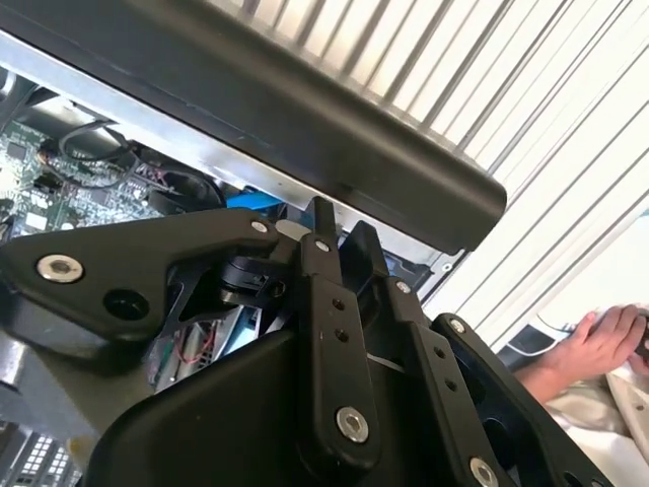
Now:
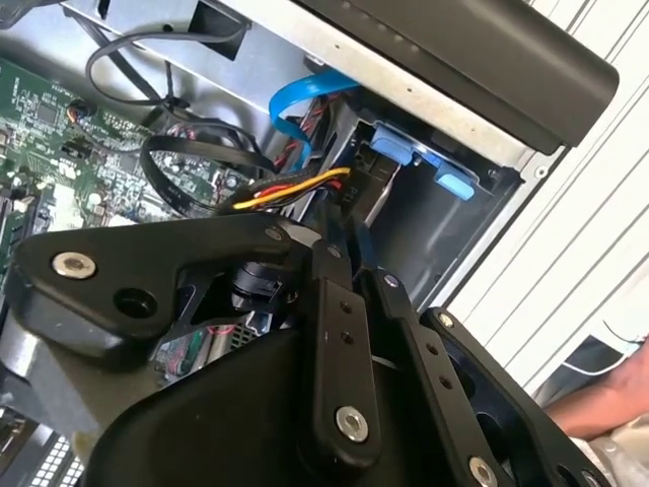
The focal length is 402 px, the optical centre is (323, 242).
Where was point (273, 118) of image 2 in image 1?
hidden
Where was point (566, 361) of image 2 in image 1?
[509, 343]
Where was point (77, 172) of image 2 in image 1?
[49, 203]
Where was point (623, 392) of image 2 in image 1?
[556, 371]
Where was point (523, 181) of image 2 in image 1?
[433, 273]
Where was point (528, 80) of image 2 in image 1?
[434, 205]
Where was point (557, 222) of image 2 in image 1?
[494, 243]
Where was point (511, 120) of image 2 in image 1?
[421, 232]
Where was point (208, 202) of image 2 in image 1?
hidden
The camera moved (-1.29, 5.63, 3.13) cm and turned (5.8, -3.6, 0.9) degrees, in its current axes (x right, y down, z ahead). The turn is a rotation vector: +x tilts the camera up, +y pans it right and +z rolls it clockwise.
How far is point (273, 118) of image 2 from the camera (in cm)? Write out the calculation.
Same point in image 1: hidden, so can't triangulate
Depth ≈ 16.3 cm
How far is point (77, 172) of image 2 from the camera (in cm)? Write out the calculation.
Same point in image 1: (49, 203)
Lens distortion: small
With the camera's turn undone = (49, 203) rotated by (-5.8, 3.6, -0.9) degrees = (85, 248)
Disparity in y = 248 - 172 = 76 px
Pixels from centre = 248 - 242 = 6 px
Depth = (focal length · move down - pixels from centre · move ahead) / disparity = (402 · 5.63 - 6 · 3.13) / 76 = (2263.26 - 18.78) / 76 = 2244.48 / 76 = 29.5 cm
